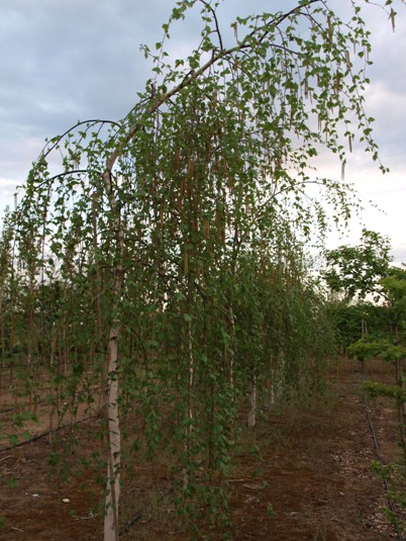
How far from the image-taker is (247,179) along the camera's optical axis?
3055 mm

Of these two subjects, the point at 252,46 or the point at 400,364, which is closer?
the point at 252,46

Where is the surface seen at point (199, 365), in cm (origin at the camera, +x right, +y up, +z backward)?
(-2, -59, -297)

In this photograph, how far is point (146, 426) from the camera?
286cm

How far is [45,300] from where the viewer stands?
322 cm

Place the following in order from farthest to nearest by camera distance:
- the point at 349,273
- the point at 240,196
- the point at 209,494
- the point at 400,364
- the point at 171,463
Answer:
1. the point at 171,463
2. the point at 349,273
3. the point at 400,364
4. the point at 240,196
5. the point at 209,494

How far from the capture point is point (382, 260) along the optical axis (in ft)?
17.5

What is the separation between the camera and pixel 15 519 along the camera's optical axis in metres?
4.87

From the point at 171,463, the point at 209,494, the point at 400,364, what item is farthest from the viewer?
the point at 171,463

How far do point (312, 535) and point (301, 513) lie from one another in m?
0.55

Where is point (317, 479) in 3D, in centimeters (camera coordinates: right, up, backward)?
(148, -270, -616)

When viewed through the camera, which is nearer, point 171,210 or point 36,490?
point 171,210

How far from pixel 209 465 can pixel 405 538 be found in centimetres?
310

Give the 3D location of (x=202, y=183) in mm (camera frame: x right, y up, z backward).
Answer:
(-3, 546, -2963)

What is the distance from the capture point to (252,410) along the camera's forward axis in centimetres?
849

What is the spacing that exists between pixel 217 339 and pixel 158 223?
83 cm

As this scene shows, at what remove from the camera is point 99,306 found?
9.08 ft

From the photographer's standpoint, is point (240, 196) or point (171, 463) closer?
point (240, 196)

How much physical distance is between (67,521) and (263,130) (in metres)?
4.20

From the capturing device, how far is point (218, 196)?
9.71 ft

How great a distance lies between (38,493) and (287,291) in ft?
15.3

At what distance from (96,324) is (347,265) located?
10.8ft

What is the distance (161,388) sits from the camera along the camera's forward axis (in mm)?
2670
